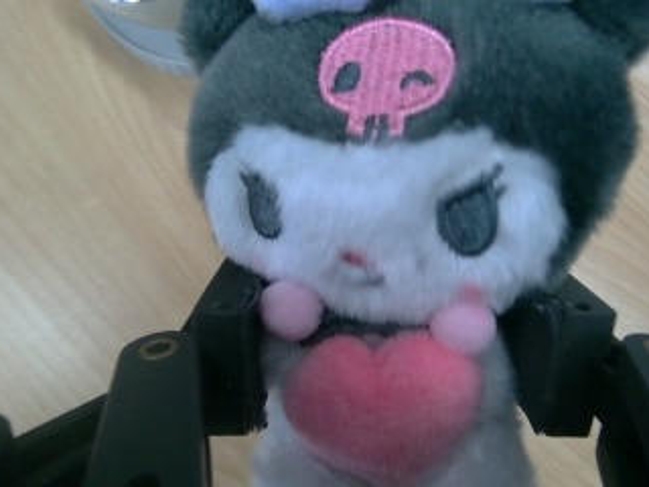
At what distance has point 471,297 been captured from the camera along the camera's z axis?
0.072 meters

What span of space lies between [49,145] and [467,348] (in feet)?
0.892

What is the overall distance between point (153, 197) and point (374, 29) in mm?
216

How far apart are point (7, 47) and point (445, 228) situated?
0.308 metres

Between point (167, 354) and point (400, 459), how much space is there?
3.9 centimetres

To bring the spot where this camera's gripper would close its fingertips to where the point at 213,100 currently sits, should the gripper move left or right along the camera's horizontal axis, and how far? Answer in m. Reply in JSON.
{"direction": "left", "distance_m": 0.031}

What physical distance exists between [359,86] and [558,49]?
0.092ft

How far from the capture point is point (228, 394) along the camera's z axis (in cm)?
7.6

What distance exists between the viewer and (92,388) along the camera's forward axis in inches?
9.66

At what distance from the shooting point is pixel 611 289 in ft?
0.768

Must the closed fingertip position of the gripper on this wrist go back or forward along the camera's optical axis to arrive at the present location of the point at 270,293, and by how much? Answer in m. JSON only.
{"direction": "back", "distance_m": 0.034}

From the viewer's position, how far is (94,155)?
0.257 meters

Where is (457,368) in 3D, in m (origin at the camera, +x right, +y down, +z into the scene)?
(0.022, 0.020, 0.071)

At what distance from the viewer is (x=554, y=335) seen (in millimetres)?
70

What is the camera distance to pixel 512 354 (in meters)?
0.082

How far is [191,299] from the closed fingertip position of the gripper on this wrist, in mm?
162

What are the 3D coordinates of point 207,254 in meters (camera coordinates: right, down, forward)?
(-0.065, 0.006, 0.248)

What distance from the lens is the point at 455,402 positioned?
0.068 metres

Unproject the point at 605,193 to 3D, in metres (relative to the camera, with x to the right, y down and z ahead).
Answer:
(0.043, -0.008, 0.065)

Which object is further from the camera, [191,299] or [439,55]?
[191,299]

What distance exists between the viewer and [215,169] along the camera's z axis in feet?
0.245

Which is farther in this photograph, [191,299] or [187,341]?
[191,299]

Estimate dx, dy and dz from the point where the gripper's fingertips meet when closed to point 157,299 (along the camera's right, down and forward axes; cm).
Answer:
(-10.6, 2.4, 13.6)

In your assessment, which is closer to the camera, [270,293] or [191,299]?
[270,293]
